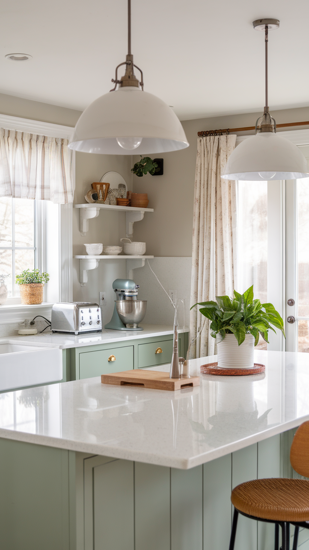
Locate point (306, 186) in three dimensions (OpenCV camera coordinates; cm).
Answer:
(111, -65, 422)

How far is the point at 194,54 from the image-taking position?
3.11 metres

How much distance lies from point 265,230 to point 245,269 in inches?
13.4

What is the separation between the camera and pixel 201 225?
14.7 feet

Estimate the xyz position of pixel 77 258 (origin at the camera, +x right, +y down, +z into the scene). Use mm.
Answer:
(-591, -125, 4427)

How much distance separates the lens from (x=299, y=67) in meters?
3.35

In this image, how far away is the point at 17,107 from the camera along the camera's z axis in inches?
154

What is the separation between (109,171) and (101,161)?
12 cm

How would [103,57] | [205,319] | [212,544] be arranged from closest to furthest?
1. [212,544]
2. [103,57]
3. [205,319]

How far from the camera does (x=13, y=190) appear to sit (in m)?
3.91

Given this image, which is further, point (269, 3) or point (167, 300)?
point (167, 300)

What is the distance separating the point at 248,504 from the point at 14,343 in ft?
7.20

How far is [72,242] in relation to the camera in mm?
4392

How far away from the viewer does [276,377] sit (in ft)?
8.34

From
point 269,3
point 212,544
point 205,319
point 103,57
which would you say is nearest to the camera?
point 212,544

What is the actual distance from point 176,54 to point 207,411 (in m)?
2.05

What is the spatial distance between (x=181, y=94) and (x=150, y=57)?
2.57ft

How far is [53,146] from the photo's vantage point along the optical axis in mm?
4150

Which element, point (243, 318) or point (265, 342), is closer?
point (243, 318)

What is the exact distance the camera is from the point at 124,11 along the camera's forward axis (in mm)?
2587

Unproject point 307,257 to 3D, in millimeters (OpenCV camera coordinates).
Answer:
(1126, -126, 4229)

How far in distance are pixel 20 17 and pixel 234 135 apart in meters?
2.12
